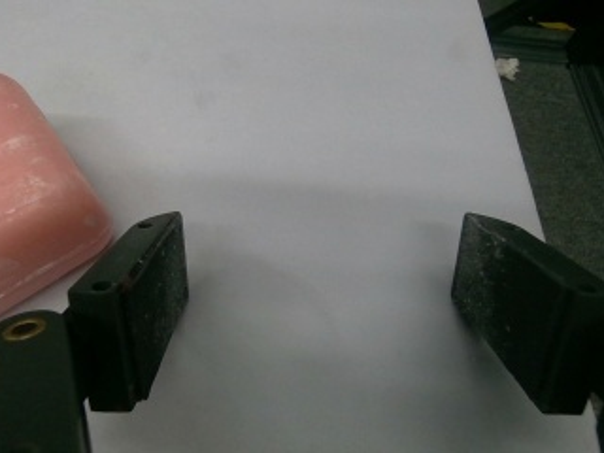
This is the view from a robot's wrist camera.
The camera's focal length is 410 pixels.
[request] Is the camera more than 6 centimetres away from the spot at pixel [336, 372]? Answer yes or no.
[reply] Yes
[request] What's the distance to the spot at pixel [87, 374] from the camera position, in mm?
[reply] ~62 millimetres
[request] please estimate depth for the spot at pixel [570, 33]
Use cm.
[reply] ~129.5 centimetres
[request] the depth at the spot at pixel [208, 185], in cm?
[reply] ~12.0 centimetres
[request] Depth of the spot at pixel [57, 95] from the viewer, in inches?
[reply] ~5.2 inches
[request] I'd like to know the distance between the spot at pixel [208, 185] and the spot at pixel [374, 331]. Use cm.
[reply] ~6.2 centimetres
